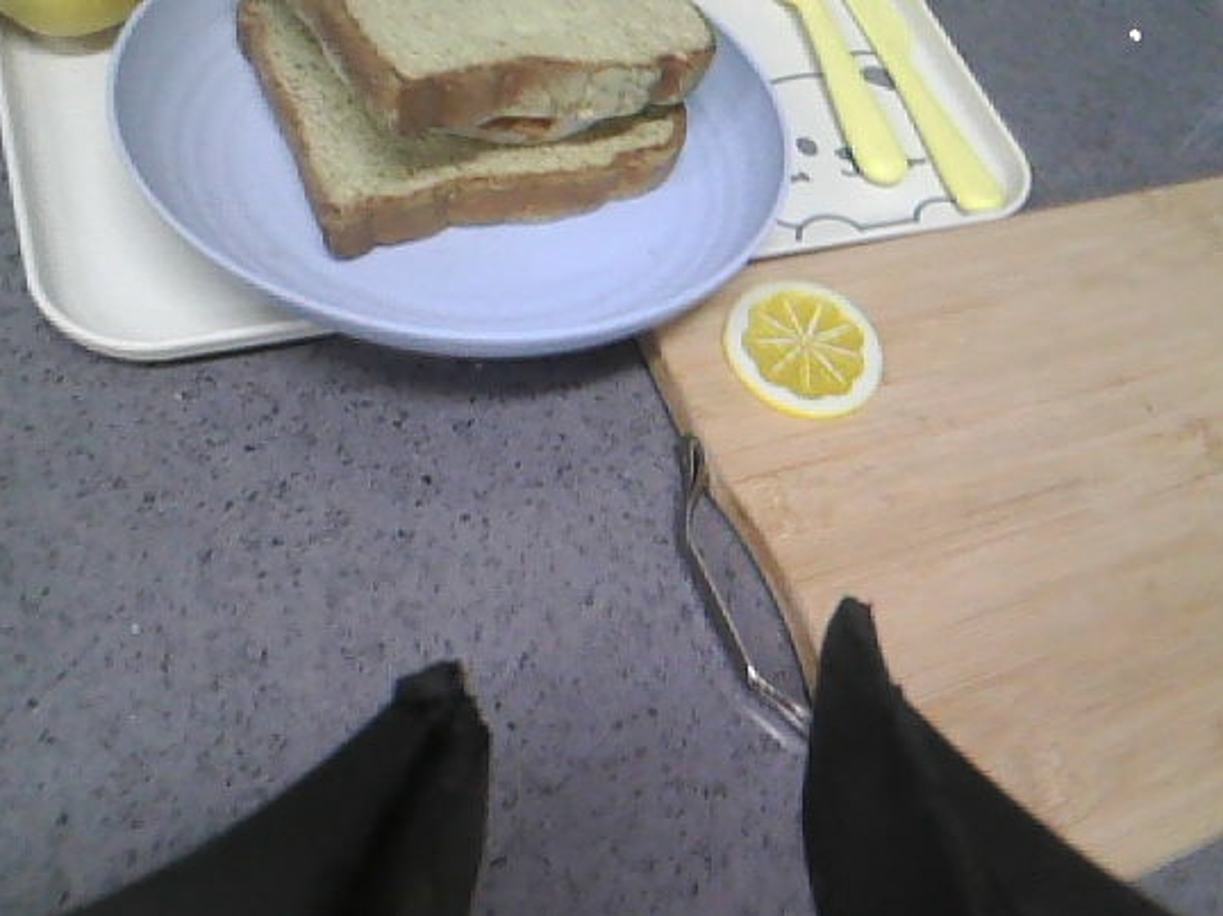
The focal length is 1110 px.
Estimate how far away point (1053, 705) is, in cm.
34.4
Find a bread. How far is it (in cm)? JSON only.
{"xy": [489, 69], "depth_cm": 33.7}
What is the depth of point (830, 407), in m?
0.38
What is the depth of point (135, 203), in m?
0.38
